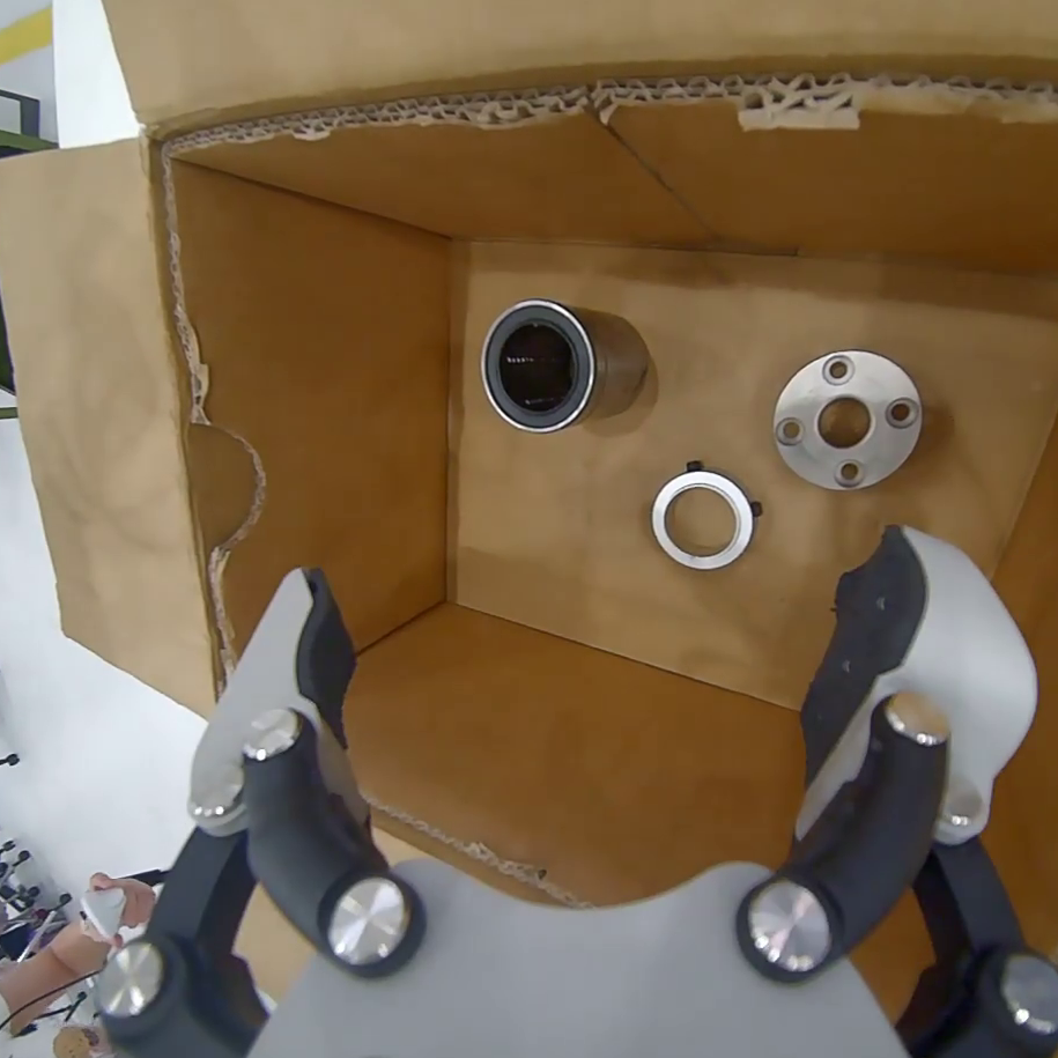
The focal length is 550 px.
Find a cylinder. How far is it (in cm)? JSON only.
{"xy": [556, 367], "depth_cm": 23.8}
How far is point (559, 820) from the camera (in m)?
0.21
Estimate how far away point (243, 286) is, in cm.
19.2
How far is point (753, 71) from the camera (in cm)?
9.5
